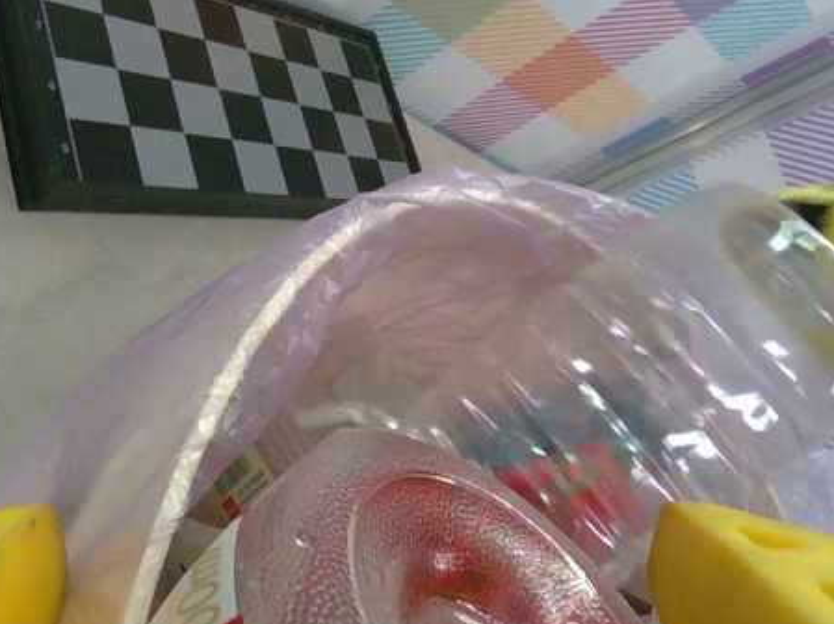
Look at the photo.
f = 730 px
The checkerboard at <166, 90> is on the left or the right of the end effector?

I'm going with left.

